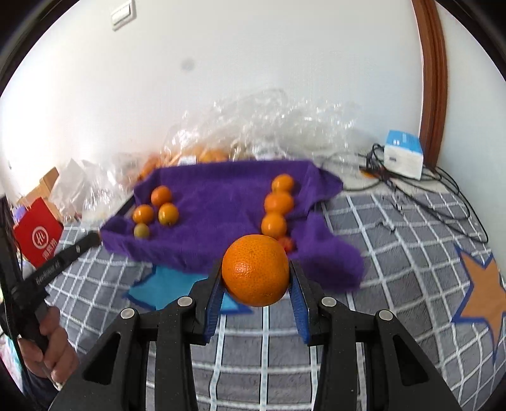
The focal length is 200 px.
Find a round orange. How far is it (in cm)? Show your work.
Position in the image: (280, 201)
Opposite edges: (264, 203), (293, 203)
Size in the image = 293 - 264 = 29 px
Real size ≈ 3.9 cm
Distance = focal length · real size / size in the image = 200 · 3.9 / 29 = 26.9 cm
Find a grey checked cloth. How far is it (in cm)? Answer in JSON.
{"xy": [255, 364], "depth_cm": 13.3}
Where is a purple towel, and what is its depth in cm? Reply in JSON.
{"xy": [218, 199], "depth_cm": 31.6}
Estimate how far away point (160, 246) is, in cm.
20.8
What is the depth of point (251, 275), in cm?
9.3
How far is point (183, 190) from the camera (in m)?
0.356
